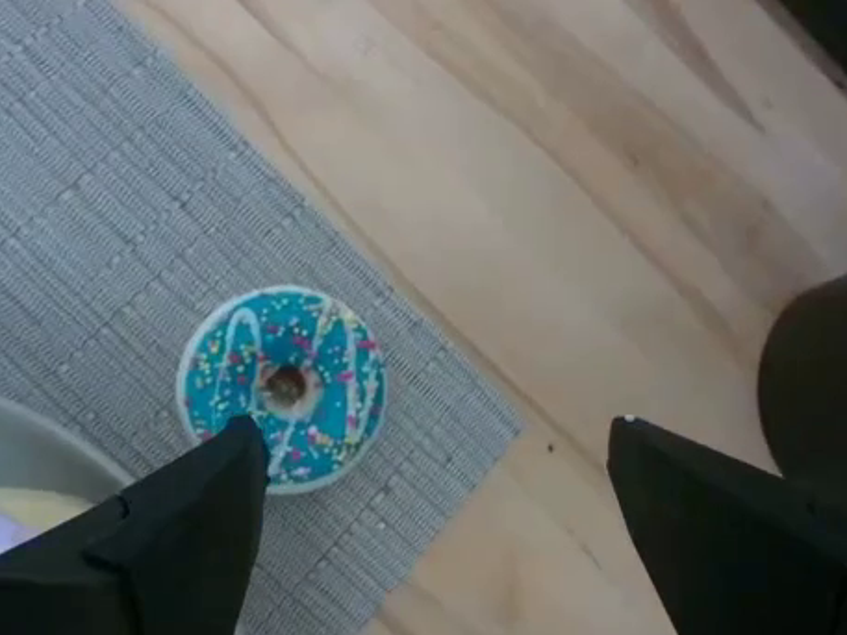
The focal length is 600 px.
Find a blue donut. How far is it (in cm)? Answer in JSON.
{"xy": [280, 363], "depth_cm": 14.0}
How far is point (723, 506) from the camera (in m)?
0.076
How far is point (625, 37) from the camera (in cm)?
19.6
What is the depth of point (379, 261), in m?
0.167
